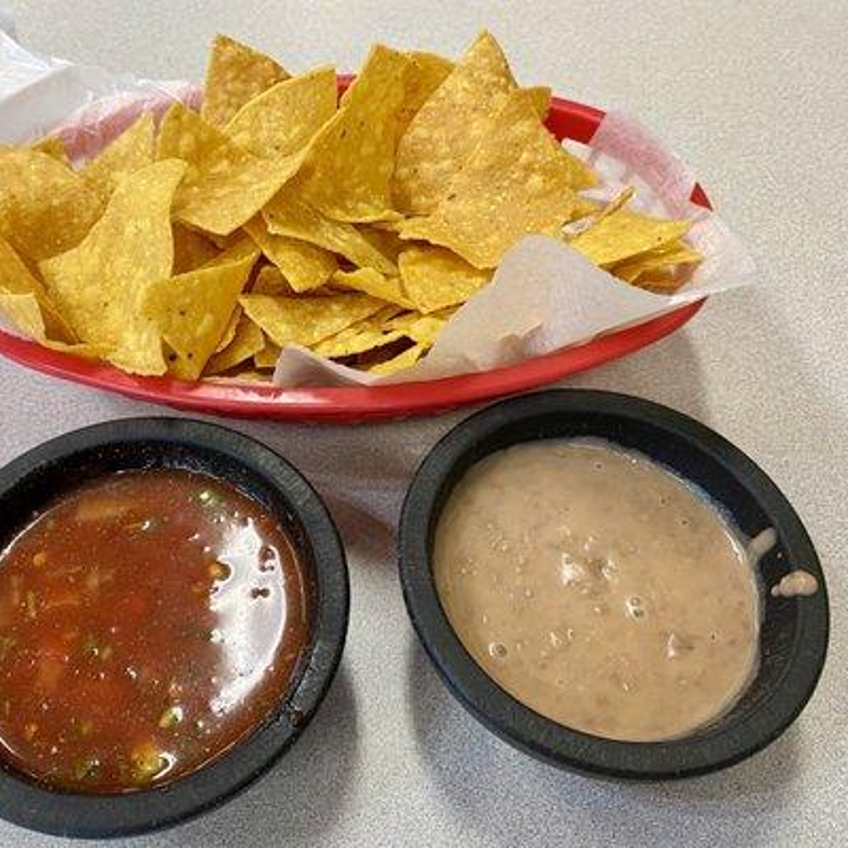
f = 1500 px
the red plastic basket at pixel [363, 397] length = 19.9 cm
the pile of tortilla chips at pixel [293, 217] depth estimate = 45.3 cm
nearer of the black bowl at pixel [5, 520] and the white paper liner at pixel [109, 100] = The black bowl
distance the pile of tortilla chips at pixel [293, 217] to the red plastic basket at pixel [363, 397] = 6.6 cm
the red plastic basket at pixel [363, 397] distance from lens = 42.3 cm
